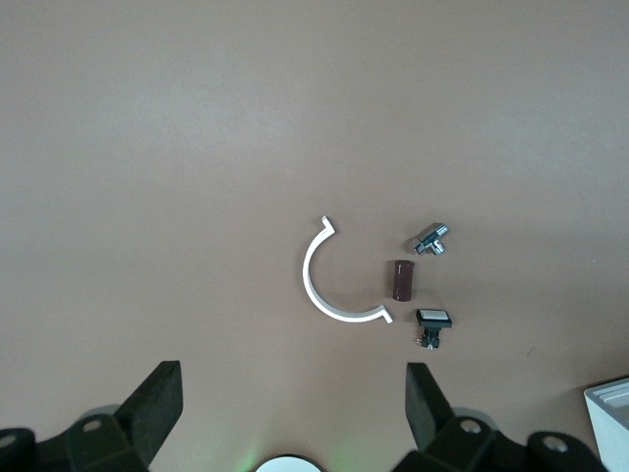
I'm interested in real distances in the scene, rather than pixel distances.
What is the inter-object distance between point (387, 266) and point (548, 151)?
11.74 inches

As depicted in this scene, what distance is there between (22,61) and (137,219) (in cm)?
29.1

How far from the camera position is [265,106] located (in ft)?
1.895

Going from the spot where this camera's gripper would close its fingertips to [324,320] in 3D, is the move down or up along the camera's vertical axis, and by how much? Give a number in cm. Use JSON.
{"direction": "down", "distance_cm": 7.1}

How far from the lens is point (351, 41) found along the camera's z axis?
0.554 metres

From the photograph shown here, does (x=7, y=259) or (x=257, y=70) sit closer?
(x=257, y=70)

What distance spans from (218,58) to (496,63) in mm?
410

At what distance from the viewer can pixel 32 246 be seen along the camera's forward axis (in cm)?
63.9

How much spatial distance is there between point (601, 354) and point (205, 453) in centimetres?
71.4

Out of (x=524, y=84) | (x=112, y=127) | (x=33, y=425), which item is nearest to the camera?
(x=524, y=84)

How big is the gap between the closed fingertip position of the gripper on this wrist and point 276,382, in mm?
538

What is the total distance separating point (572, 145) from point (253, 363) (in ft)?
2.024

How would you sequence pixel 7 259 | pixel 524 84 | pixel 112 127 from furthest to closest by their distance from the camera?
pixel 7 259 > pixel 112 127 > pixel 524 84

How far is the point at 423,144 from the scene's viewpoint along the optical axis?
0.577 meters

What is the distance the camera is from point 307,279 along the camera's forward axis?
23.82 inches

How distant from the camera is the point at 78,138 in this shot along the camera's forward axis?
600 millimetres

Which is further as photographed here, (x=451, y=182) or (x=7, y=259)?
(x=7, y=259)

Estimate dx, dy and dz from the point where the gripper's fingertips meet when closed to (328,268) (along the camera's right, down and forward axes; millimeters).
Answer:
(28, -16, 458)

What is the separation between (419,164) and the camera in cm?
58.3

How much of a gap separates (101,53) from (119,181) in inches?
7.59

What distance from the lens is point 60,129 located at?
0.599 meters

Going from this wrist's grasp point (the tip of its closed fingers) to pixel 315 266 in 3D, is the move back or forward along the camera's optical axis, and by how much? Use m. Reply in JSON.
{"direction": "forward", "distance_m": 0.458}

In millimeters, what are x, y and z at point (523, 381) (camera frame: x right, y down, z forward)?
(350, 240, 643)

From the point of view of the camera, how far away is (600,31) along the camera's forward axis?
0.536m

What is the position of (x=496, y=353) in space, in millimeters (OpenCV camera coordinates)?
(301, 190, 636)

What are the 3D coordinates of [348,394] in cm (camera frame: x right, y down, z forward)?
(5.4, 27.0, 66.3)

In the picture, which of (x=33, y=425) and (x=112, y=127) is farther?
(x=33, y=425)
